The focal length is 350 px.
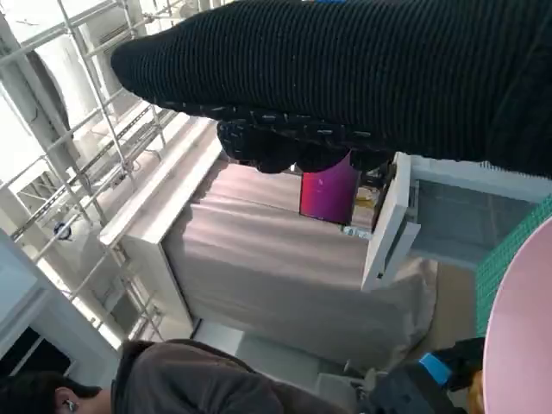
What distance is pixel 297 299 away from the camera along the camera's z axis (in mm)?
3315

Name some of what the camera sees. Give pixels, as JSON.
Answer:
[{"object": "person", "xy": [172, 379]}]

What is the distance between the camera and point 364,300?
9.849 feet

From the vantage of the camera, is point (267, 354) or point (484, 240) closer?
point (484, 240)

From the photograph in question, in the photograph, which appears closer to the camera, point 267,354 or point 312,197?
point 312,197

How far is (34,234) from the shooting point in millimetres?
2488

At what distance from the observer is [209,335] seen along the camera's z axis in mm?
4404

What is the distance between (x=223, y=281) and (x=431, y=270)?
6.568 feet

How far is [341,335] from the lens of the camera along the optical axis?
3483 mm

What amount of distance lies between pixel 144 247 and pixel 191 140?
132.9 cm

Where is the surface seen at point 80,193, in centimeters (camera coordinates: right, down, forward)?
(-158.3, -10.0, 281.3)

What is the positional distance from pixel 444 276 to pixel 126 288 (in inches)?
125.52

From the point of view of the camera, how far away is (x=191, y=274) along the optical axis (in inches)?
144.21

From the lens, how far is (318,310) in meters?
3.327

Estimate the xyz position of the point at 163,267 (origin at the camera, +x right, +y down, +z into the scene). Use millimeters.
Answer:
(-1144, 635, 3553)

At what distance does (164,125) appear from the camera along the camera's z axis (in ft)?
12.321

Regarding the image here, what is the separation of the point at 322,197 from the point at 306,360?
8.023 ft

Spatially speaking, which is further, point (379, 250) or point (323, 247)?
point (323, 247)
